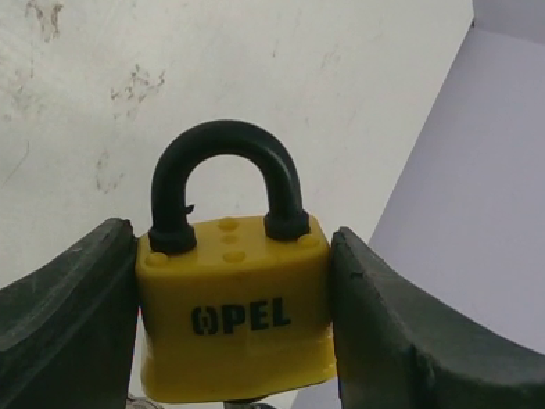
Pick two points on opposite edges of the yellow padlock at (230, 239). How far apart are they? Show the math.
Real size ≈ 6.2 cm
Endpoints: (222, 120), (241, 400)
Apparent size = √((241 - 222)² + (400 - 120)²) = 281 px
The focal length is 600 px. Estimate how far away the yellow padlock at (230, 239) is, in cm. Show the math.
Depth = focal length · real size / apparent size = 600 · 6.2 / 281 = 13.2 cm
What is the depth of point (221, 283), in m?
0.125
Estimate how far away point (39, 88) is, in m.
0.255
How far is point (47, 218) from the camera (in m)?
0.286
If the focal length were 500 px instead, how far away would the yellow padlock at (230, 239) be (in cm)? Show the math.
Depth = focal length · real size / apparent size = 500 · 6.2 / 281 = 11.0 cm
